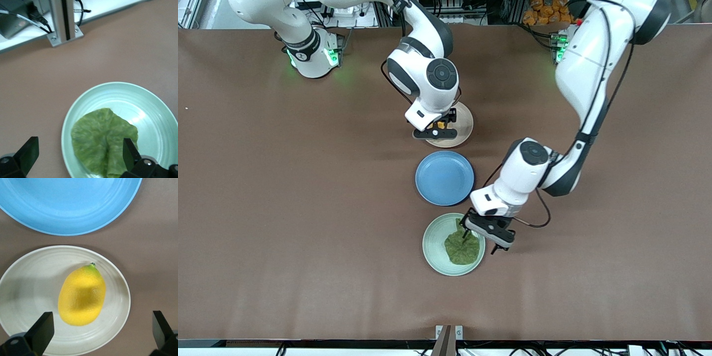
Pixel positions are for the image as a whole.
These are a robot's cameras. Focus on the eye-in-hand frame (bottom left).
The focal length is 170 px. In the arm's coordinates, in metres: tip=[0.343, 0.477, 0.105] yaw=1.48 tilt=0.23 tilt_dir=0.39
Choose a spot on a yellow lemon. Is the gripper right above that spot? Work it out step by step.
Yellow lemon: at (81, 295)
Spot straight below the gripper: (100, 283)
Error right in the picture ≈ -0.024 m
Error up in the picture ≈ -0.007 m
Picture right, in the arm's axes = (cos(yaw), sin(yaw)) = (cos(1.48), sin(1.48)) = (0.091, 0.996)
Picture up, in the arm's axes = (-sin(yaw), cos(yaw)) = (-0.996, 0.091)
Move = error right × picture right + error up × picture up = -0.024 × (0.091, 0.996) + (-0.007) × (-0.996, 0.091) = (0.005, -0.025) m
Goal = tip + move = (0.343, 0.477) + (0.005, -0.025) = (0.348, 0.452) m
Distance to move = √(0.005² + (-0.025)²) = 0.025 m
Lined up (within 0.02 m)? 0.025 ≥ 0.02, so no
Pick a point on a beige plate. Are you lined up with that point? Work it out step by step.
Beige plate: at (31, 282)
Spot straight below the gripper: (100, 283)
Error right in the picture ≈ -0.102 m
Error up in the picture ≈ -0.009 m
Picture right, in the arm's axes = (cos(yaw), sin(yaw)) = (cos(1.48), sin(1.48)) = (0.091, 0.996)
Picture up, in the arm's axes = (-sin(yaw), cos(yaw)) = (-0.996, 0.091)
Move = error right × picture right + error up × picture up = -0.102 × (0.091, 0.996) + (-0.009) × (-0.996, 0.091) = (0.000, -0.102) m
Goal = tip + move = (0.343, 0.477) + (0.000, -0.102) = (0.343, 0.375) m
Distance to move = √(0.000² + (-0.102)²) = 0.102 m
Lined up (within 0.02 m)? 0.102 ≥ 0.02, so no
